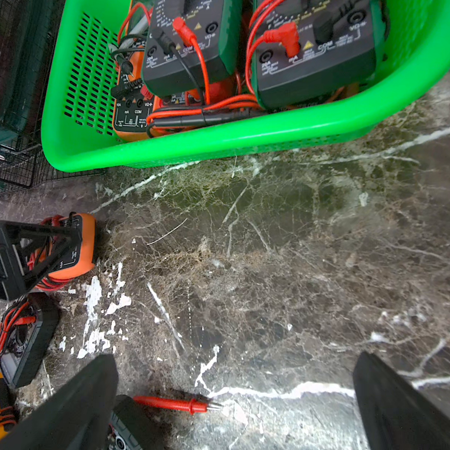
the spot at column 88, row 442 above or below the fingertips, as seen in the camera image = below
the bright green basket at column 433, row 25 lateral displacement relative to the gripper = right 3.7 in
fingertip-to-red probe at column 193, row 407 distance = 7.6 in
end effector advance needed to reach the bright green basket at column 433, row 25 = 3.5 in
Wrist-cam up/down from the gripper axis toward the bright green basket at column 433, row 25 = up
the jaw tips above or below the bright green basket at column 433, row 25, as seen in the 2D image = below
